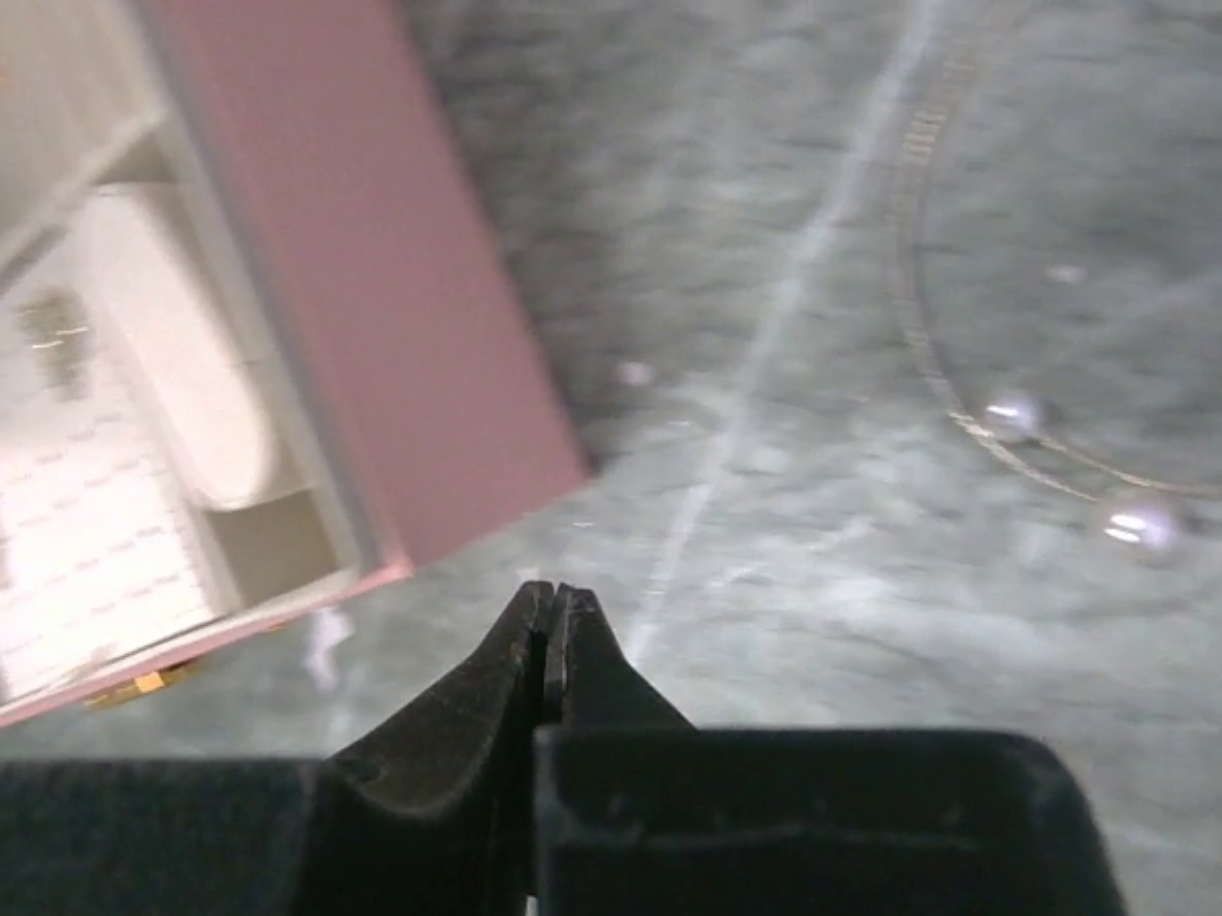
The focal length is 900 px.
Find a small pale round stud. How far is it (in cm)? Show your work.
Location: (1142, 522)
Opposite edges: (1107, 499), (1180, 542)
Size in the image = √((1180 − 1107)² + (542 − 499)²) = 85 px
Actual size ≈ 1.6 cm
Distance = focal length × actual size ÷ size in the image = 900 × 1.6 ÷ 85 = 16.9 cm
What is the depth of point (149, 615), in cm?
21.5
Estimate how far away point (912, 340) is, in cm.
19.5
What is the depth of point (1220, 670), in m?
0.183
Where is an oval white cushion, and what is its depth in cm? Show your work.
Location: (156, 319)
Opposite edges: (104, 189), (238, 507)
Size in the image = √((238 − 104)² + (507 − 189)²) = 345 px
Actual size ≈ 6.9 cm
Distance = focal length × actual size ÷ size in the image = 900 × 6.9 ÷ 345 = 18.0 cm
